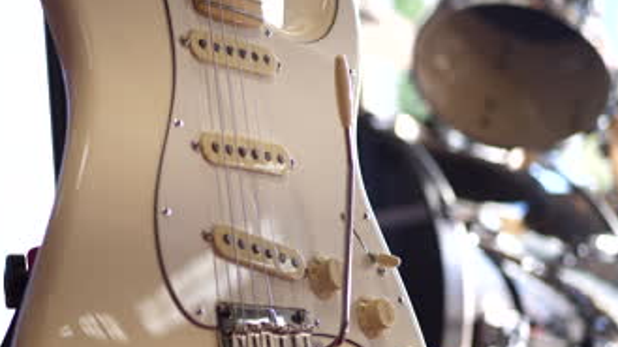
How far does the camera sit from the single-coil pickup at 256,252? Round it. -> roughly 1.2 meters
